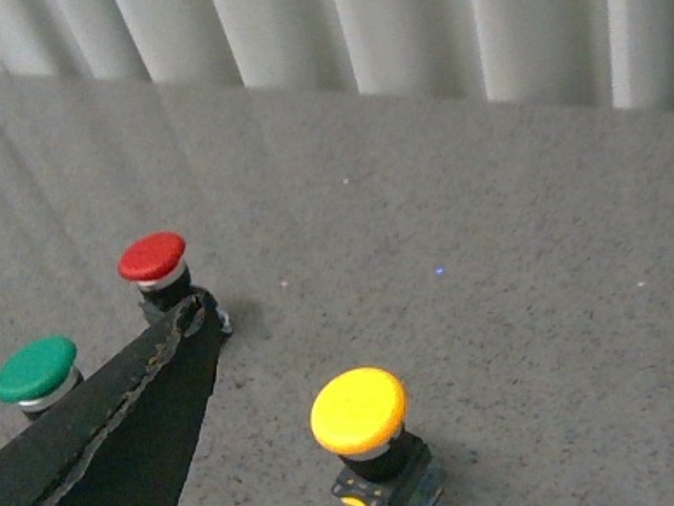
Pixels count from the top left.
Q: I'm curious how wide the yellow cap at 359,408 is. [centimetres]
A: Just about 3.8 cm.
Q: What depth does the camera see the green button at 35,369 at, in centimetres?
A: Estimated at 32.9 cm.
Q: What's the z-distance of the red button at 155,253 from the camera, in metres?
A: It's 0.394 m away.
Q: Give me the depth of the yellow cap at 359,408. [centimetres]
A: That's 27.5 cm.
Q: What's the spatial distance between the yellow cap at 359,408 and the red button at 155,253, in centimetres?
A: Best guess: 18.0 cm.
